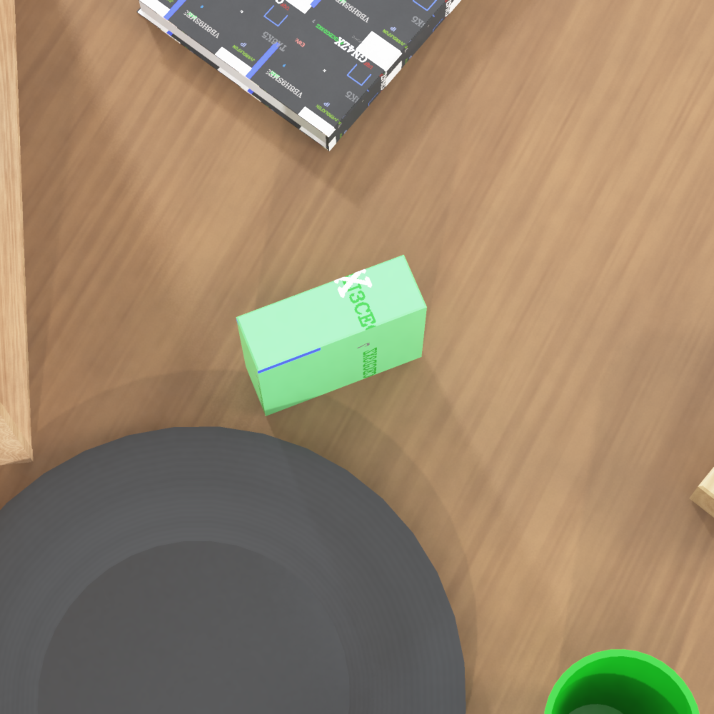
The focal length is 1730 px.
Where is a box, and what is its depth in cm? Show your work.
Pixel: (333, 335)
Endpoints: (246, 368), (423, 301)
Size in pixels = √((423 - 246)² + (368 - 301)²) = 189 px
Actual size ≈ 9.3 cm
Depth = focal length · actual size / size in pixels = 1730 · 9.3 / 189 = 85.1 cm
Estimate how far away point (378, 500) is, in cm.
83.4
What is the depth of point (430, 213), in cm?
90.0
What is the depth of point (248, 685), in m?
0.819
